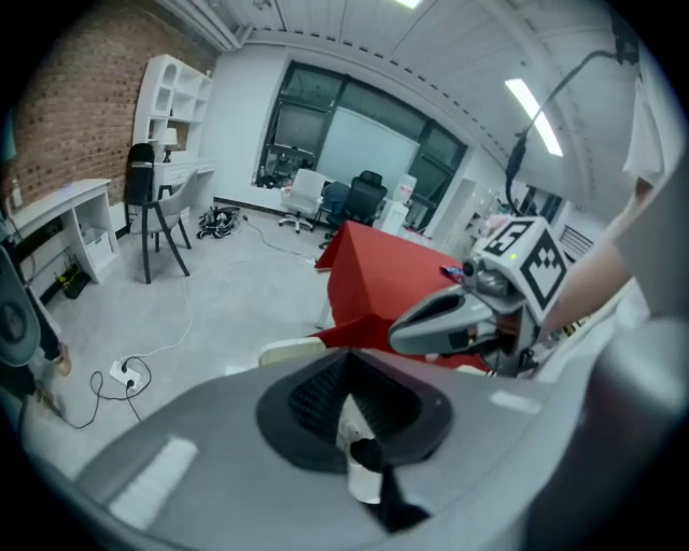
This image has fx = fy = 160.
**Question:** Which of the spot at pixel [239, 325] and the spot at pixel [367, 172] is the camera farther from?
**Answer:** The spot at pixel [367, 172], I'd say.

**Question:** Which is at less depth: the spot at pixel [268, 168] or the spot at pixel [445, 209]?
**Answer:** The closer one is the spot at pixel [268, 168].

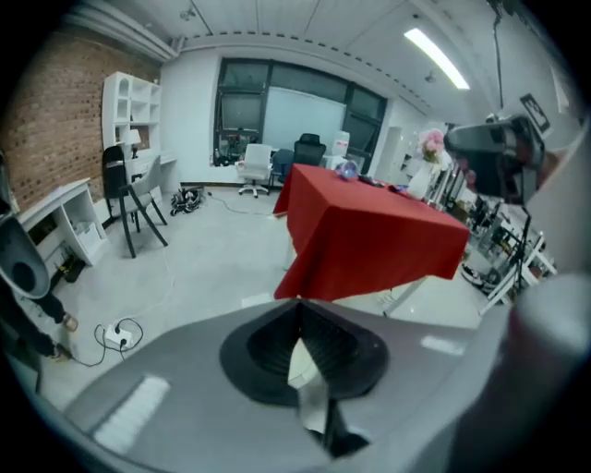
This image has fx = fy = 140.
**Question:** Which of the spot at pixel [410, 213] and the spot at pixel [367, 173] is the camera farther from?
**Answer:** The spot at pixel [367, 173], I'd say.

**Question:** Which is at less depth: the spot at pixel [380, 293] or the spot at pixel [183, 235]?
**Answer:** The closer one is the spot at pixel [380, 293].

